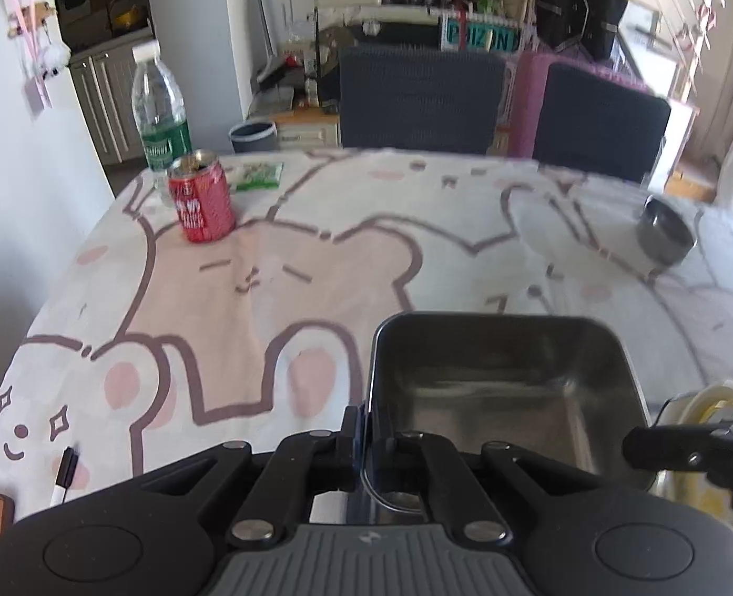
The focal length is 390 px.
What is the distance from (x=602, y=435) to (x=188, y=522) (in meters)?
0.191

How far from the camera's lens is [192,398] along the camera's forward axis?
292 millimetres

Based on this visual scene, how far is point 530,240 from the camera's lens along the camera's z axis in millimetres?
429

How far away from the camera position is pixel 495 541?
52 mm

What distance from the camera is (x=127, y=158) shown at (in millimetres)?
2062

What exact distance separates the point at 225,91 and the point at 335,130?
2.076 feet

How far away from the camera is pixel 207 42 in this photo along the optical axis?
1561 mm

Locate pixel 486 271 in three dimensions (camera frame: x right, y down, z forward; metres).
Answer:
(0.124, -0.029, 0.392)

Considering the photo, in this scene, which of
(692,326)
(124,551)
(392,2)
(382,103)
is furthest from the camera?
(392,2)

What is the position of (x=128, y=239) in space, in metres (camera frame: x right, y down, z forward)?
(-0.307, -0.080, 0.438)

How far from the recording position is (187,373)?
30.8cm

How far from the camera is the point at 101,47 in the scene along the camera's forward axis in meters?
1.485

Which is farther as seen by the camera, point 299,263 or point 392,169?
point 392,169

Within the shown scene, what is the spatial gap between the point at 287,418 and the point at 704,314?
0.495 m

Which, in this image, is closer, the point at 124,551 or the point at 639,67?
the point at 124,551

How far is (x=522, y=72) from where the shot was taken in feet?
5.128

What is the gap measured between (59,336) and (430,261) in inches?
16.31
